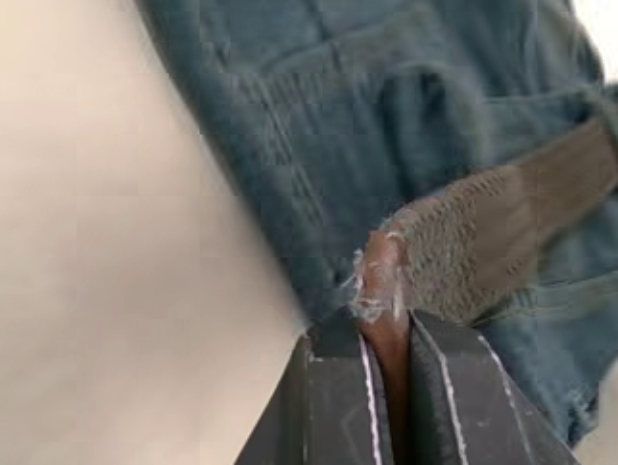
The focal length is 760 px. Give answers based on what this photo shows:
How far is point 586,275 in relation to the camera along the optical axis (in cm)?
30.6

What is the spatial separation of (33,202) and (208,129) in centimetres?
5.5

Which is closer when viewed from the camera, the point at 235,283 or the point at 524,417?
the point at 524,417

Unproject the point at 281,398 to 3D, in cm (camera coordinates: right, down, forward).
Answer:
(-0.3, 1.7, 7.7)

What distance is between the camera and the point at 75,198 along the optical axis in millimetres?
130

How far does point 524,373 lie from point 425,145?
0.075 metres

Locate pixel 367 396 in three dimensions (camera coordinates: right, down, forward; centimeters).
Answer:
(0.6, 1.6, 7.3)

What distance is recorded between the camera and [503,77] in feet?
1.090

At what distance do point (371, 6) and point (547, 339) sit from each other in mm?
123

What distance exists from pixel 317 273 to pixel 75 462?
0.259ft

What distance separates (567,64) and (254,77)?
25.8 cm

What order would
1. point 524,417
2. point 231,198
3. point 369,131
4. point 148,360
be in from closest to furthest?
point 524,417, point 148,360, point 231,198, point 369,131

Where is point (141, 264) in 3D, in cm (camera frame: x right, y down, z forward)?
(-3.0, 0.6, 13.7)

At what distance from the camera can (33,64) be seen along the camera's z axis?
13.2 cm

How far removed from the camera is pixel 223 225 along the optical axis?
159 millimetres

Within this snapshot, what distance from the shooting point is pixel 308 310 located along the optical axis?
0.175 metres

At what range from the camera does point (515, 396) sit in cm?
7.3

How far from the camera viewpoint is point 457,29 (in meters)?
0.312

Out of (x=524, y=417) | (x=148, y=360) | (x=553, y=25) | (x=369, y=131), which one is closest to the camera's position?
(x=524, y=417)

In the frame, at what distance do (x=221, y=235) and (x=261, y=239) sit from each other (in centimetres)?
1.6

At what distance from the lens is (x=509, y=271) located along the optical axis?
202mm
